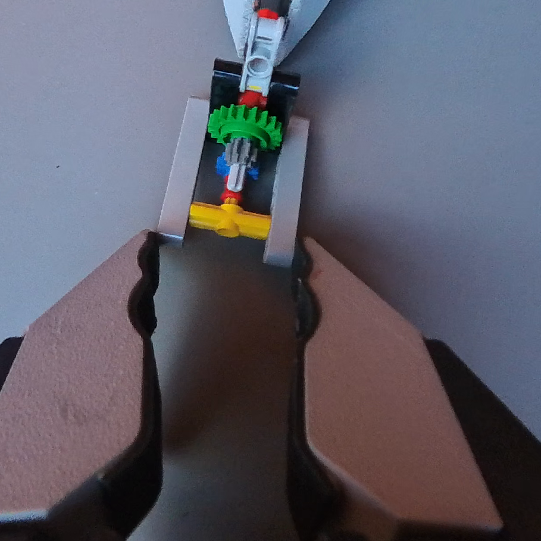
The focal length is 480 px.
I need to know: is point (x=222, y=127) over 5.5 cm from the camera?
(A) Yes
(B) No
A

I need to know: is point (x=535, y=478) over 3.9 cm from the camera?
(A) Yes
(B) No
A

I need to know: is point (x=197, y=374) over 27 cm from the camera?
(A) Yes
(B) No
B

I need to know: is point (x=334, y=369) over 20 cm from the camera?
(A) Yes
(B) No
B

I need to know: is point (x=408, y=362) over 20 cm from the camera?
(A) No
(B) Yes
A

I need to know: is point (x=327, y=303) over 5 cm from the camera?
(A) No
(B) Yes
B

